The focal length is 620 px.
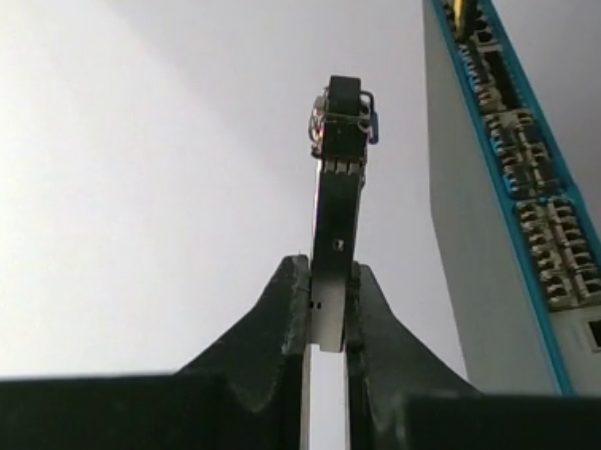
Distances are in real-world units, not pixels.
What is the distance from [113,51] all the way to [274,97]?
7.84 inches

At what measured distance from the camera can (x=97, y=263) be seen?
0.75 m

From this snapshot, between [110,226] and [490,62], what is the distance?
51.3 centimetres

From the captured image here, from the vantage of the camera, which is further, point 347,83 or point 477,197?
point 477,197

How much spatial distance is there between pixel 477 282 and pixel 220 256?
0.38 metres

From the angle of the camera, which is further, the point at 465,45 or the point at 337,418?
the point at 337,418

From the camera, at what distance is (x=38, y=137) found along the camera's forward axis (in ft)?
2.46

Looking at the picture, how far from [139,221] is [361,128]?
661mm

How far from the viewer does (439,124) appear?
49.9 cm

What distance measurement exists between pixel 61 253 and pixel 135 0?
31.2cm

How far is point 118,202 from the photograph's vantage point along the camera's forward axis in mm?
744

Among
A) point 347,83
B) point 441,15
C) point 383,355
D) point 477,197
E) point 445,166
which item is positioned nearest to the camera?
point 383,355

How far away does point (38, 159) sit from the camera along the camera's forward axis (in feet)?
2.47

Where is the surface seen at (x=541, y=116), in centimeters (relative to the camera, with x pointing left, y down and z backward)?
(-13.9, -6.2, -34.6)

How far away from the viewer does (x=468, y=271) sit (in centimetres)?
47.1

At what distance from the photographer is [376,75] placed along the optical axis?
0.70 m

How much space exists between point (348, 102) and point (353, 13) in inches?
24.84

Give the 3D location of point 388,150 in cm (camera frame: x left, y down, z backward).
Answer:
(-10.2, -8.7, -70.8)

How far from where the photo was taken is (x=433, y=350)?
8.7cm

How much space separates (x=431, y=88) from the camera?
1.666 feet

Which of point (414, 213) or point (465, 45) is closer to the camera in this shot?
point (465, 45)

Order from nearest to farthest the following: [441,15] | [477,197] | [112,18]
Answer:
[477,197] → [441,15] → [112,18]

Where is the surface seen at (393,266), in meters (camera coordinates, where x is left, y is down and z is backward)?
(-0.108, 0.047, -0.716)
